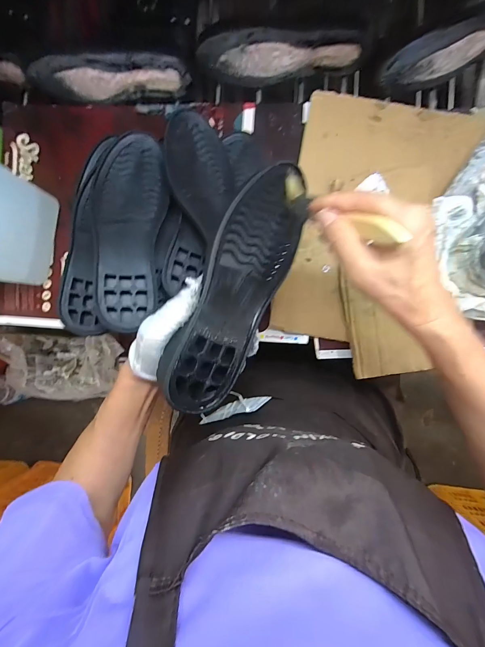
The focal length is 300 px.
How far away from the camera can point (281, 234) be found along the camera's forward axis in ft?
0.972

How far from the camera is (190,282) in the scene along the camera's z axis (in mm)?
227

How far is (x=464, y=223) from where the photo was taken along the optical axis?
1.206 ft

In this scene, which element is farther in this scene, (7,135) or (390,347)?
(7,135)

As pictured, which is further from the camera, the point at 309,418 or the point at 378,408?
the point at 378,408

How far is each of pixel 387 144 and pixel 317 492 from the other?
41.3 cm

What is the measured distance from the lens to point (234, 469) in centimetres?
22.7

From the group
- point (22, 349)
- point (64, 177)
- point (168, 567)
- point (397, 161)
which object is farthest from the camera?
point (22, 349)

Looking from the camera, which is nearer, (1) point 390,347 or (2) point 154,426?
(1) point 390,347

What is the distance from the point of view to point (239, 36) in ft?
1.276

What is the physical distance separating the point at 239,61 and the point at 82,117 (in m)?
0.248

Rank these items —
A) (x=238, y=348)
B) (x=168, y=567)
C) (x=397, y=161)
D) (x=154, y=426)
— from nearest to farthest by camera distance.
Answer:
(x=168, y=567), (x=238, y=348), (x=397, y=161), (x=154, y=426)

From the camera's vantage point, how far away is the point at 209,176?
0.394 metres

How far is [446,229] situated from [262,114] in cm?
28.7

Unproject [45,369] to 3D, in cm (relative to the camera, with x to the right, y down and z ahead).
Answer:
(-67.9, 16.0, 104.4)

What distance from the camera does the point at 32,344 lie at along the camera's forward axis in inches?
44.09

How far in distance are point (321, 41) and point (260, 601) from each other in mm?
587

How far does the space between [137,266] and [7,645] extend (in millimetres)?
307

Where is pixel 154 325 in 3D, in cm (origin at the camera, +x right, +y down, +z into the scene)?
(-7.1, 0.1, 24.5)

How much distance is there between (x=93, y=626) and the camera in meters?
0.156

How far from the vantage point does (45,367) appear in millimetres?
1045

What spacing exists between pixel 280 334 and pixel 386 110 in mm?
325

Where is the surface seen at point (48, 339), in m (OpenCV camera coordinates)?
(-0.743, 0.063, 1.159)
